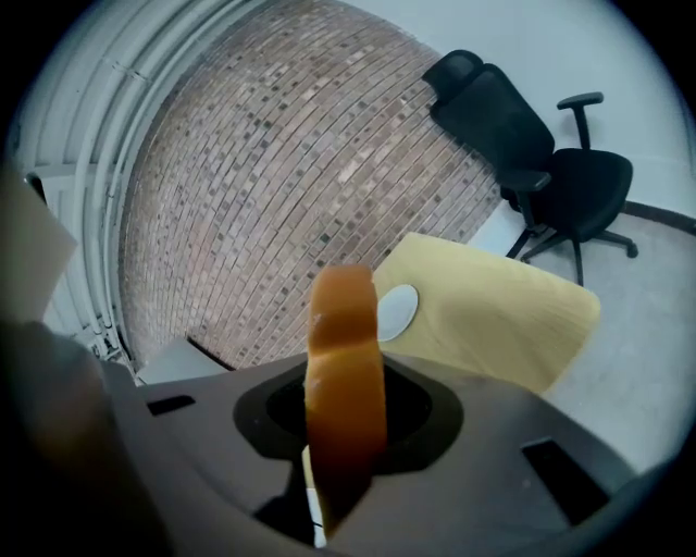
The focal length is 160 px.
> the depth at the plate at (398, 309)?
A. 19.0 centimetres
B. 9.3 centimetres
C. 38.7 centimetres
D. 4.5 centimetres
C. 38.7 centimetres
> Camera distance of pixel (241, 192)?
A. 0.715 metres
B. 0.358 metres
A. 0.715 metres
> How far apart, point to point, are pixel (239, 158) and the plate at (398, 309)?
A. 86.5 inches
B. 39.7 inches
B. 39.7 inches
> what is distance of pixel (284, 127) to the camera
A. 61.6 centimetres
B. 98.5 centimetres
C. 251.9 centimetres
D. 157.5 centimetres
A. 61.6 centimetres
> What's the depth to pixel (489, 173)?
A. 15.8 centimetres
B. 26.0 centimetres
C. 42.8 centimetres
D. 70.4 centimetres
D. 70.4 centimetres
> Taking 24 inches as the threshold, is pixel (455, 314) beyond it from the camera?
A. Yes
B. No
B. No
